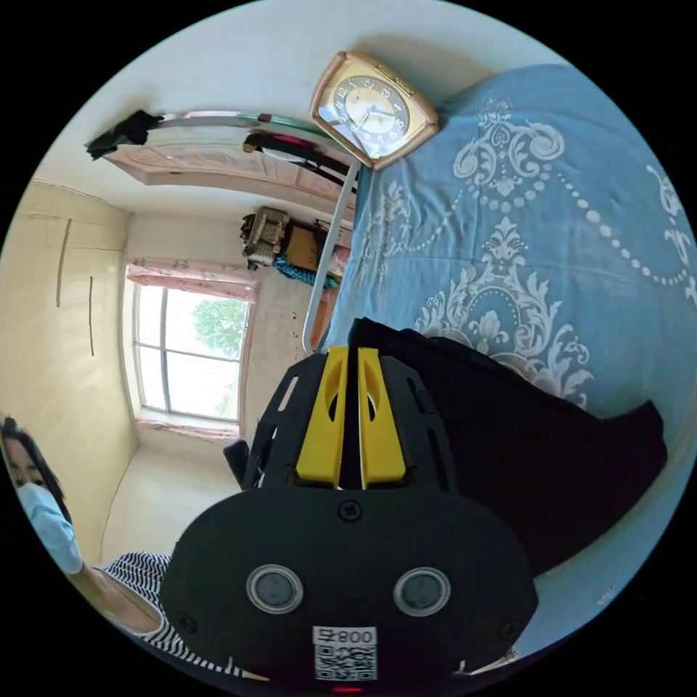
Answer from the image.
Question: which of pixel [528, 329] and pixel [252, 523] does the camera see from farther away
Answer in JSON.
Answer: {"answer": "pixel [528, 329]"}

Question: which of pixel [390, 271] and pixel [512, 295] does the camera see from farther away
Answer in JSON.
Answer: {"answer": "pixel [390, 271]"}

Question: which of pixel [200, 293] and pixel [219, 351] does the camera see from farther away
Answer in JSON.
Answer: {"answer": "pixel [219, 351]"}

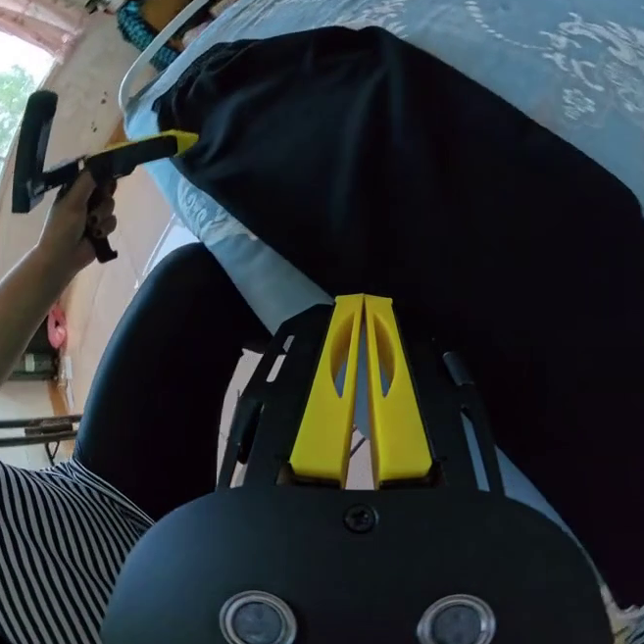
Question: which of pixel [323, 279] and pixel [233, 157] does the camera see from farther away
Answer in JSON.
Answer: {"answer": "pixel [233, 157]"}

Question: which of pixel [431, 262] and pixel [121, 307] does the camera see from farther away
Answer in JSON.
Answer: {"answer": "pixel [121, 307]"}

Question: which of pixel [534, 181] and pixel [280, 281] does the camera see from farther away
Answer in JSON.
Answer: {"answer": "pixel [280, 281]"}

